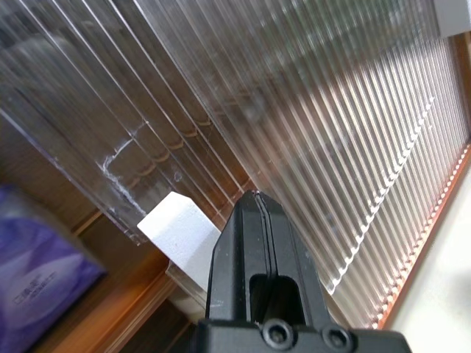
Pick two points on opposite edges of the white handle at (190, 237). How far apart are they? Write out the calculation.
Real size: about 1.6 cm
Opposite edges: (169, 258), (209, 219)
Apparent size = sqrt((209 - 169)^2 + (258 - 219)^2) = 56 px
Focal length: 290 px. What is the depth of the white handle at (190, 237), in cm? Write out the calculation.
Depth = focal length * real size / apparent size = 290 * 1.6 / 56 = 8.3 cm
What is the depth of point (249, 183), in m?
0.132
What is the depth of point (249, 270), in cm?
6.6
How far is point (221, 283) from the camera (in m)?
0.064
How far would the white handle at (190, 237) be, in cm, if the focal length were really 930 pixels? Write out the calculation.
Depth = focal length * real size / apparent size = 930 * 1.6 / 56 = 26.6 cm
